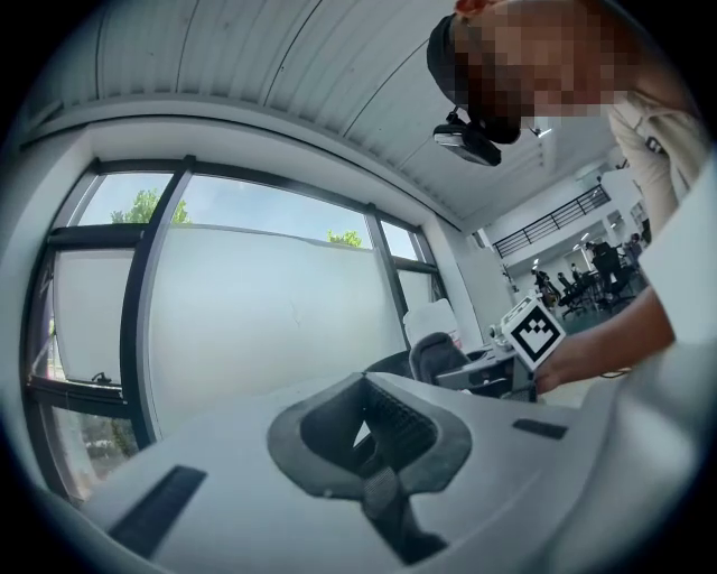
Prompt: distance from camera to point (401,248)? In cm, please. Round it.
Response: 201 cm

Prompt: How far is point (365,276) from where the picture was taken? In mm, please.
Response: 1409 mm

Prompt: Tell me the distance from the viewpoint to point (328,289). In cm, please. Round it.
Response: 116 cm

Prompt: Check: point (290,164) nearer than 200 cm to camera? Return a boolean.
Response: true

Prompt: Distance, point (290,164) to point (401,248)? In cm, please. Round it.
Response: 148 cm

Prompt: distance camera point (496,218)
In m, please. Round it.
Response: 2.30 m

